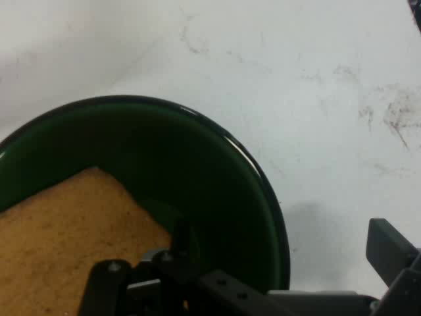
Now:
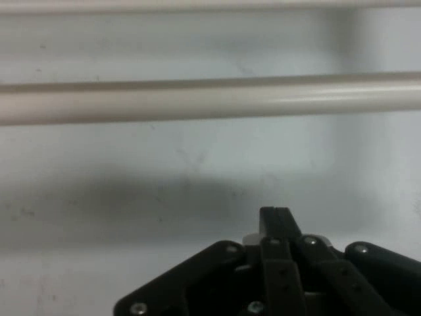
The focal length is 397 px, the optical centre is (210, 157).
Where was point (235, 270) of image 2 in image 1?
moved
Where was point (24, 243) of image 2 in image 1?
out of view
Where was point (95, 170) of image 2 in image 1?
out of view
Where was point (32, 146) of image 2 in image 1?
out of view
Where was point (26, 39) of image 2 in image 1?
out of view
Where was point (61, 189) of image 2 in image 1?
out of view
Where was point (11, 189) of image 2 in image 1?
out of view
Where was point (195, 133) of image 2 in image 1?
out of view
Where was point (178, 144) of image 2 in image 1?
out of view
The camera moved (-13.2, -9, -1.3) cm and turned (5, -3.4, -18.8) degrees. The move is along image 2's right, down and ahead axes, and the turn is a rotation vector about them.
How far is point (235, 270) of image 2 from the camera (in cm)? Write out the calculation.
Same point in image 1: it moved, so can't triangulate
Estimated depth ≈ 12.7 cm
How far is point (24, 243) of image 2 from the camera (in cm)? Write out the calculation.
Same point in image 1: out of view, so can't triangulate
Estimated depth ≈ 27.2 cm
